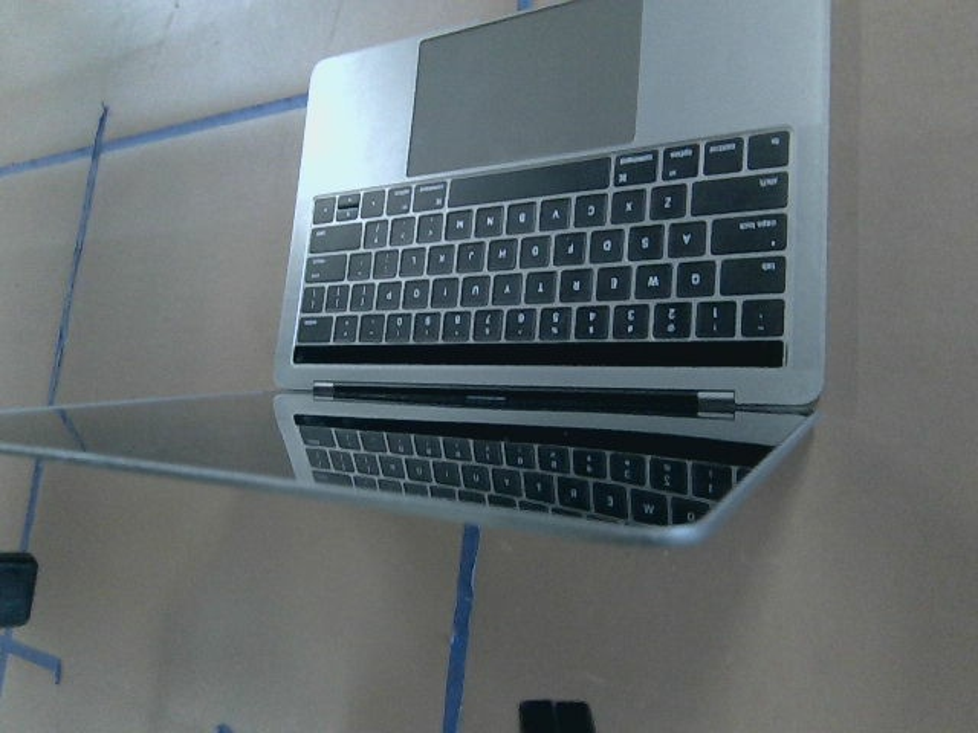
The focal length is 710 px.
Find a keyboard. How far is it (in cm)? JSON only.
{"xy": [650, 251], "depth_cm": 32.6}
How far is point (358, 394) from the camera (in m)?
0.398
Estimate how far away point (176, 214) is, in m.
0.521
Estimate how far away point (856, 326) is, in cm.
28.6
